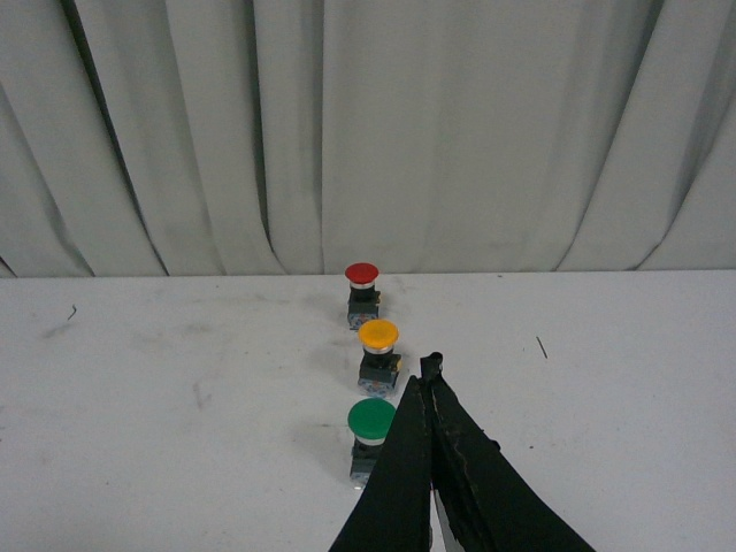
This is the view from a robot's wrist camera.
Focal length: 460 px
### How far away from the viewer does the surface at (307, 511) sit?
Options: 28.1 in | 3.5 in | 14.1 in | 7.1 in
14.1 in

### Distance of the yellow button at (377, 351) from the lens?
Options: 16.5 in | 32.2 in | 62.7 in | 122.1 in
16.5 in

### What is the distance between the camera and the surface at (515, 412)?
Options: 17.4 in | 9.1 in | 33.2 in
17.4 in

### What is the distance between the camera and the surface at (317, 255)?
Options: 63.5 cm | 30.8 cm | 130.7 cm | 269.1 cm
63.5 cm

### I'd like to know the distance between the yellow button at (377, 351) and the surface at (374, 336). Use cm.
1.4 cm

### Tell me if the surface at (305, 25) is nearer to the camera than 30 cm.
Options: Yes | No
No

